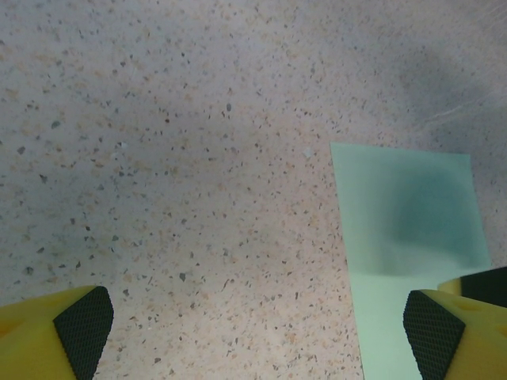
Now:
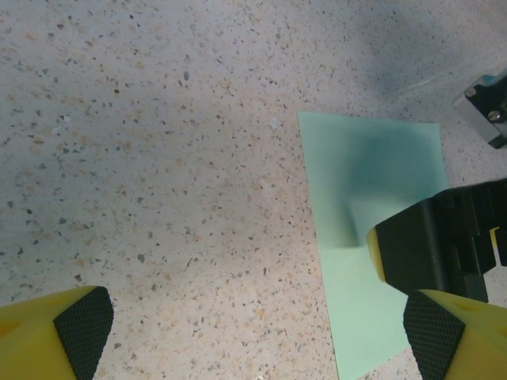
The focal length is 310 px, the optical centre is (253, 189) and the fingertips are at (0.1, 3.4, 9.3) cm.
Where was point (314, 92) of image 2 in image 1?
[346, 122]
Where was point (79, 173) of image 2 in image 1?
[132, 195]
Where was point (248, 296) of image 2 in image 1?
[280, 319]
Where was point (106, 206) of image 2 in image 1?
[153, 226]
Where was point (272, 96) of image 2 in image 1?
[307, 126]
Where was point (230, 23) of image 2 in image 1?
[269, 59]
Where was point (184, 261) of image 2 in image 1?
[222, 282]
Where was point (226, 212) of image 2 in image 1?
[261, 236]
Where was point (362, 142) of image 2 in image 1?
[392, 172]
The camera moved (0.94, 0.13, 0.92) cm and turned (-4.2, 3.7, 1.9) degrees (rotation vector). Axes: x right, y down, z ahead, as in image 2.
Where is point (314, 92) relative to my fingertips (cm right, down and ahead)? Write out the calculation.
Same point in image 1: (346, 122)
Lens distortion: small
Without the rotation = (346, 122) rotated by (4.2, -3.7, -1.9) degrees = (323, 96)
Parallax in x = 323 - 314 = 9 px, too small to triangulate
Estimated depth: about 23.4 cm
Right of the camera = (x - centre x) * depth / focal length = (314 - 253) * 23.4 / 310 = 4.6 cm
Down from the camera = (y - centre y) * depth / focal length = (92 - 189) * 23.4 / 310 = -7.3 cm
From the fingertips = (right, down, depth) - fingertips = (4.6, -7.3, 23.4) - (0.1, 3.4, 9.3) = (4.5, -10.7, 14.1) cm
Would the fingertips close on that exact spot? no
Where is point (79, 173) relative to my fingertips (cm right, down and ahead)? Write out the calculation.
Same point in image 1: (132, 195)
Lens distortion: small
Without the rotation = (132, 195) rotated by (4.2, -3.7, -1.9) degrees = (108, 177)
Parallax in x = 108 - 79 = 29 px
Pixels from centre = 108 - 253 = -145 px
Depth = (focal length * move right - pixels from centre * move ahead) / parallax = (310 * 0.94 - (-145) * 0.92) / 29 = (291.4 - (-133.4)) / 29 = 424.8 / 29 = 14.6 cm
Right of the camera = (x - centre x) * depth / focal length = (79 - 253) * 14.6 / 310 = -8.2 cm
Down from the camera = (y - centre y) * depth / focal length = (173 - 189) * 14.6 / 310 = -0.8 cm
From the fingertips = (right, down, depth) - fingertips = (-8.2, -0.8, 14.6) - (0.1, 3.4, 9.3) = (-8.3, -4.2, 5.3) cm
Would the fingertips close on that exact spot? no
